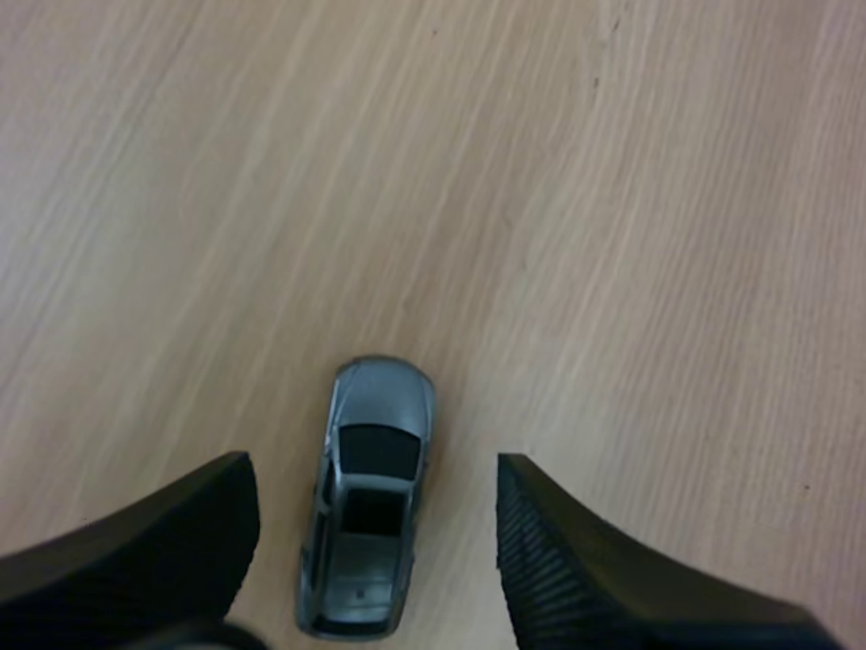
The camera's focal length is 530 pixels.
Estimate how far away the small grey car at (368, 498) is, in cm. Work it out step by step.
Actual span ≈ 2.4 cm
Edge pixels: (314, 491), (417, 506)
Span in pixels = sqrt((417 - 314)^2 + (506 - 491)^2) = 104 px
Depth = focal length * actual span / span in pixels = 530 * 2.4 / 104 = 12.2 cm
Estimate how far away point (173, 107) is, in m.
0.140
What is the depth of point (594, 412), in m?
0.155
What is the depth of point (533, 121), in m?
0.159
